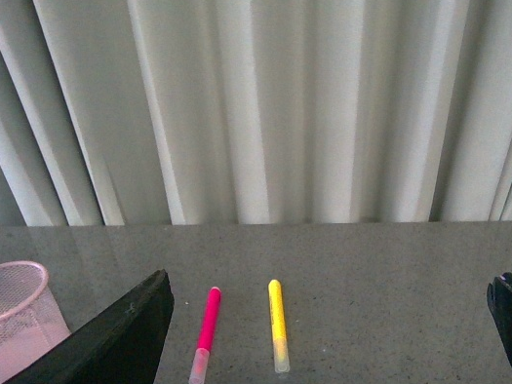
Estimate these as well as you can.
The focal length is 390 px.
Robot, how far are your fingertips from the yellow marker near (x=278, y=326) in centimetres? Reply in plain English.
Straight-line range from the fingertips to the yellow marker near (x=278, y=326): 37.5 cm.

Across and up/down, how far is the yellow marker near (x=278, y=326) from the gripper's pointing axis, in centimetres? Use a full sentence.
To center the yellow marker near (x=278, y=326) on the tool axis, the gripper moves 2.6 cm to the left and 28.7 cm down.

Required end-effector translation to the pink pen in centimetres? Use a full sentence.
In the end effector's own frame, reaching the pink pen takes a move of 10.6 cm to the left, 28.6 cm down and 21.3 cm forward.

